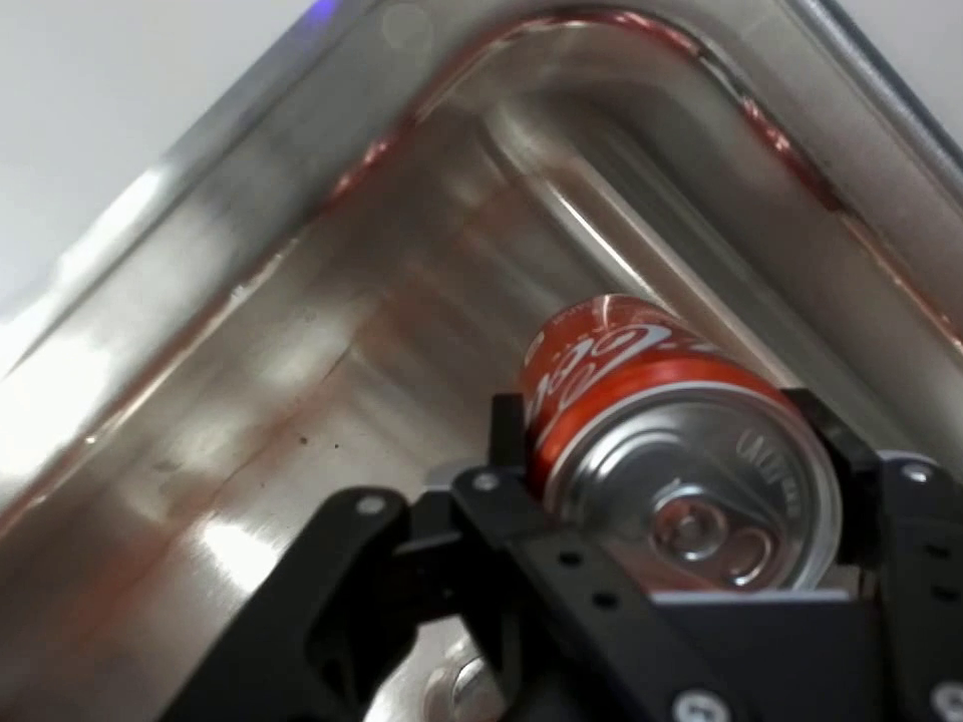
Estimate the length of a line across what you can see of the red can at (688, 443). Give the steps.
Actual size ≈ 4.2 cm
Opposite edges: (621, 543), (742, 364)
Apparent size = √((742 − 621)² + (543 − 364)²) = 216 px
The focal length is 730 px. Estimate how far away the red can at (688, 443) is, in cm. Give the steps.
Depth = focal length × actual size / apparent size = 730 × 4.2 / 216 = 14.2 cm
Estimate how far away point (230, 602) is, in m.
0.299
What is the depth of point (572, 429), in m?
0.140
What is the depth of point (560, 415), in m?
0.145
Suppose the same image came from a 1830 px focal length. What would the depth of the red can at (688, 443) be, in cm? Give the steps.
Depth = focal length × actual size / apparent size = 1830 × 4.2 / 216 = 35.6 cm
